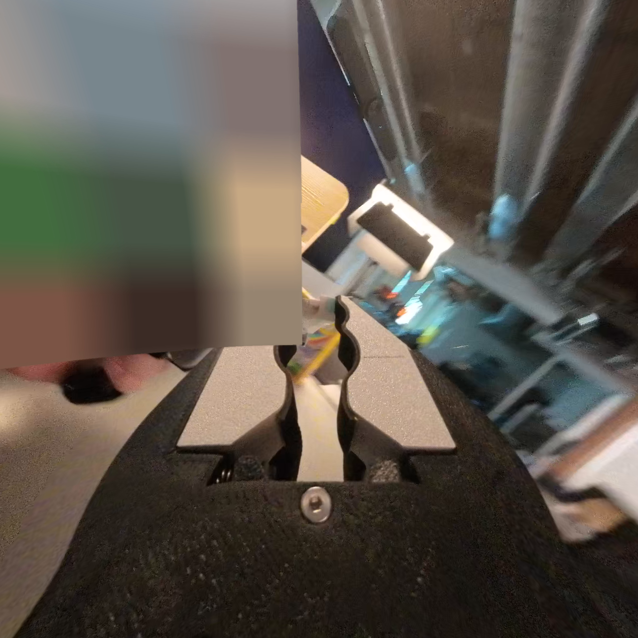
What depth would a depth sensor at the camera report for the surface at x=407, y=91? Roughly is fine. Say it as you would aloud. -> two hundred seventy-four centimetres
what depth is the surface at x=406, y=387 at
Roughly is fine. Say it as you would aloud. -> eight centimetres
The surface at x=222, y=422 — depth? Roughly is fine. Say it as you would aloud. -> seven centimetres
How far does the camera sit from the surface at x=223, y=580? Roughly is fine. Say it as you would aloud. -> four centimetres
Depth comparison between the surface at x=632, y=224 and the surface at x=539, y=27: which is farther? -> the surface at x=632, y=224
Not the pixel distance, the real one: how far is the surface at x=406, y=387 from the surface at x=407, y=91? Roughly is fine. Say it as you would aloud. -> three hundred sixty-six centimetres
